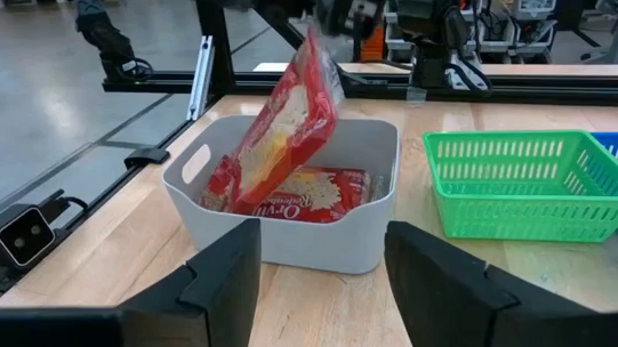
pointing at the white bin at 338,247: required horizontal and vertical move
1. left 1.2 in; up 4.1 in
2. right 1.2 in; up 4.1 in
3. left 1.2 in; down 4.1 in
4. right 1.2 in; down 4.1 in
4. right 1.2 in; down 4.1 in
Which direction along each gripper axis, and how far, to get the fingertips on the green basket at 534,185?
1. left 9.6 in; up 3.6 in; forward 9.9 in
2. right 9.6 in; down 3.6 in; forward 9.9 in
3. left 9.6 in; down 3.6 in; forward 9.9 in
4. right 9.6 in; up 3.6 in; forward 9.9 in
2. right 9.6 in; down 3.6 in; forward 9.9 in
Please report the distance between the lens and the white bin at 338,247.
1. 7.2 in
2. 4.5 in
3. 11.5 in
3. 11.5 in
